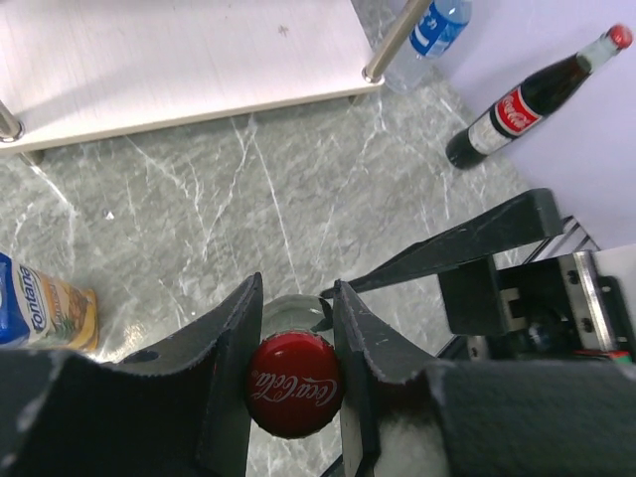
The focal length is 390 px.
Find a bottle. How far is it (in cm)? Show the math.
Pixel: (544, 91)
Edges: (526, 77), (552, 113)
Size in the image = sqrt((552 - 526)^2 + (113 - 77)^2) = 44 px
Physical size: about 5.7 cm
Distance = focal length * physical size / size in the image = 390 * 5.7 / 44 = 50.5 cm
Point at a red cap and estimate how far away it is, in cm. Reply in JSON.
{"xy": [305, 390], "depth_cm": 3.2}
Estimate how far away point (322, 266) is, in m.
0.546
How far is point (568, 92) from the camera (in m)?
0.484
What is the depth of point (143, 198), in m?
0.498
